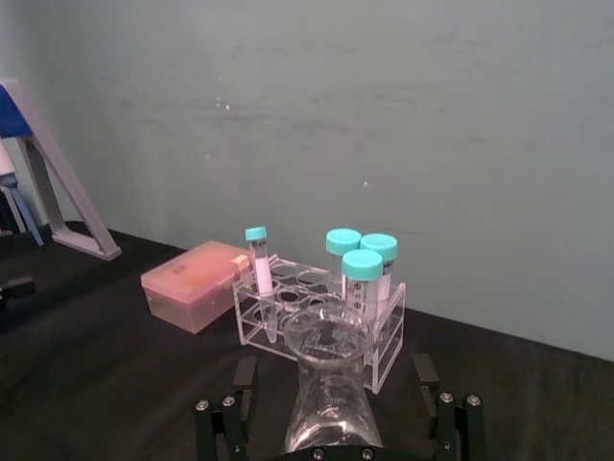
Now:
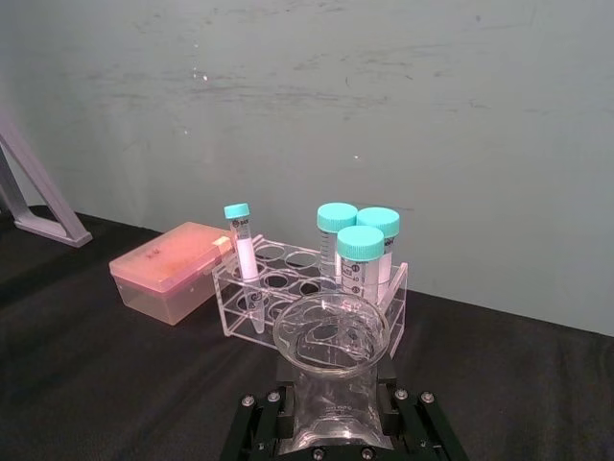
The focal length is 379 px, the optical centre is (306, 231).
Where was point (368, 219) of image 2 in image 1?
[370, 244]
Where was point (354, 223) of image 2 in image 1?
[358, 247]
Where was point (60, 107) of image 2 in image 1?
[93, 129]
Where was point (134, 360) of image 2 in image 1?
[161, 363]
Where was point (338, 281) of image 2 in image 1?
[343, 298]
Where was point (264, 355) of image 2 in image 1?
[275, 362]
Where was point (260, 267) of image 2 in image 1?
[274, 283]
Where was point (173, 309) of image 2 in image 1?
[195, 319]
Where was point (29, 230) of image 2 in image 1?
[64, 243]
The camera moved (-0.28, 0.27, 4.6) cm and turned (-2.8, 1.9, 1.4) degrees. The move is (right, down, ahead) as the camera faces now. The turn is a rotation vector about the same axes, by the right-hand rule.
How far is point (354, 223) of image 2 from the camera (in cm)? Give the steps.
Match in image 1: (358, 247)
Lens distortion: small
Corrected for the turn = (358, 247) rotated by (2.8, -1.9, -1.4) degrees = (345, 227)
Shift in x = 345 − 354 = -9 px, too small to triangulate
Depth by eye ≈ 29.9 cm
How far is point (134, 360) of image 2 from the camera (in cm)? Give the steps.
Match in image 1: (161, 363)
Lens distortion: small
Corrected for the turn = (161, 363) rotated by (2.8, -1.9, -1.4) degrees = (152, 348)
Shift in x = 152 − 134 = 18 px
Pixels from centre = 152 − 306 = -154 px
Depth = (focal length × move right − pixels from centre × move ahead) / shift = (379 × (-0.28) − (-154) × 4.6) / 18 = (-106.12 − (-708.4)) / 18 = 602.28 / 18 = 33.5 cm
